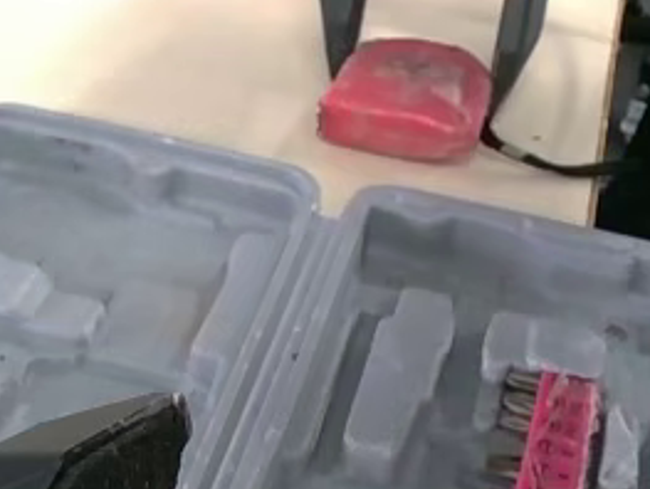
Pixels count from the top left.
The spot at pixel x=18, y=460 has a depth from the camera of 7.6cm.
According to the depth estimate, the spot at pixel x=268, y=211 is 32.2cm from the camera.
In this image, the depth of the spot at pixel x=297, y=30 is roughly 42.9cm.
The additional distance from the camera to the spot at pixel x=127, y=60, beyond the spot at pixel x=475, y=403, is 12.9cm.
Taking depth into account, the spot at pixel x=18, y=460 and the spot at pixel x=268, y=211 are 24.8cm apart.
